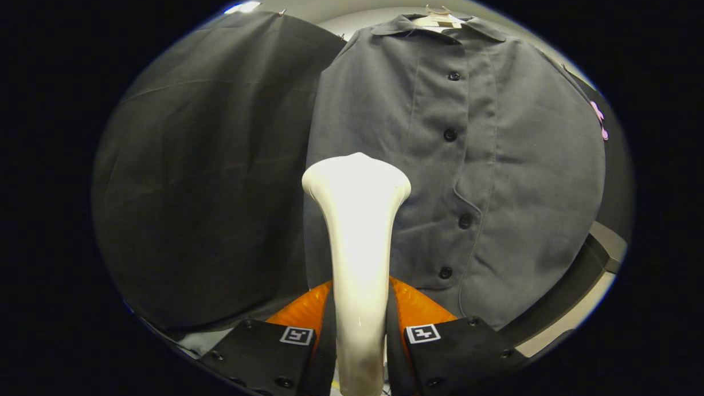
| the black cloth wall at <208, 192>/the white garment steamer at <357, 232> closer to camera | white garment steamer |
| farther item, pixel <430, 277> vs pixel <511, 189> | pixel <430, 277> |
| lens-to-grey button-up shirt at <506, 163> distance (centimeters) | 14 |
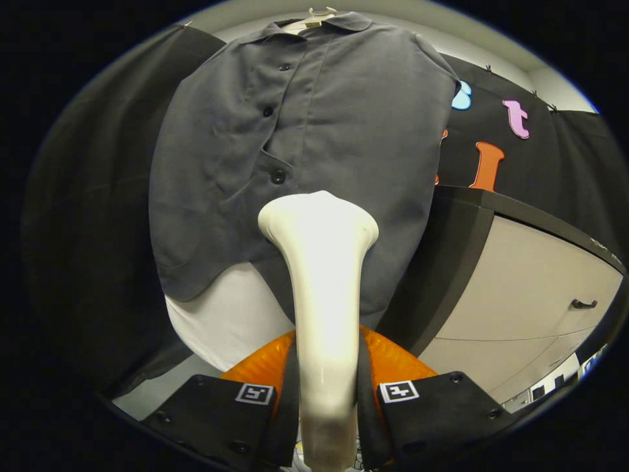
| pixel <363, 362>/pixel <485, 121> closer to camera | pixel <363, 362> |
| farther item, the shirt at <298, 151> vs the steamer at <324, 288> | shirt |
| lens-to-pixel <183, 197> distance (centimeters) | 25 |
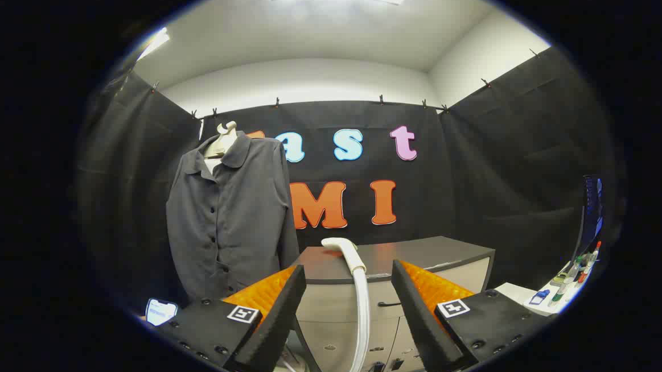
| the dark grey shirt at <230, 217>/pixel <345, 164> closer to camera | dark grey shirt at <230, 217> |
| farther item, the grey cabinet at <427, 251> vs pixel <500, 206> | pixel <500, 206> |
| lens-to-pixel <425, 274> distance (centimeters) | 10 |
